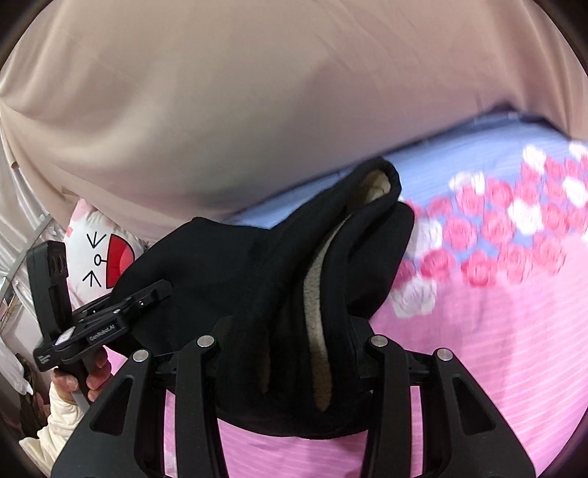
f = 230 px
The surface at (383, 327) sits 5.9 in from the camera.
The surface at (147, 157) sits 9.3 in from the camera.
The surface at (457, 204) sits 6.8 in from the camera.
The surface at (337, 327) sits 2.9 in from the camera.
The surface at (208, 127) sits 7.9 in from the camera.
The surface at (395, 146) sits 9.4 in from the camera.
